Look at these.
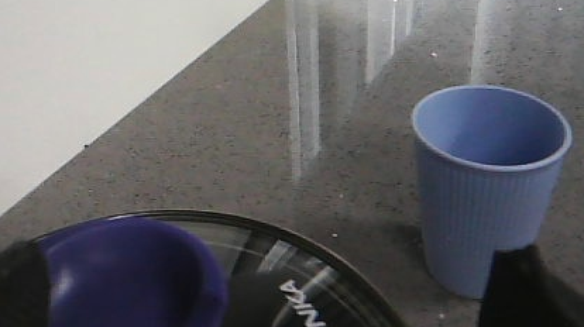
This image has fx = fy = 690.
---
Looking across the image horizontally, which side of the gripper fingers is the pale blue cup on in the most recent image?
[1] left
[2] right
2
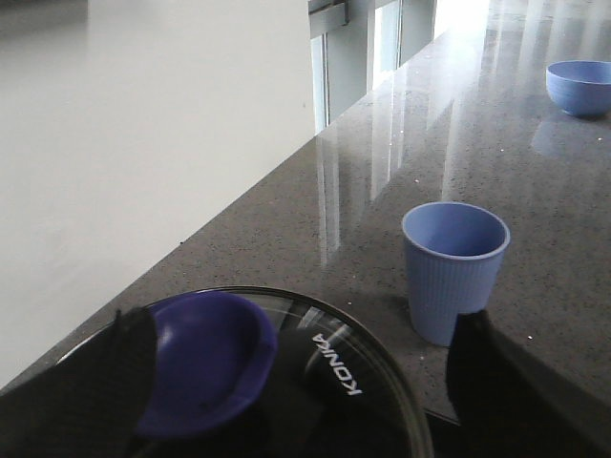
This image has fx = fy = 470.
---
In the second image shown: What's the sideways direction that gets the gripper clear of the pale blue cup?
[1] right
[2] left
2
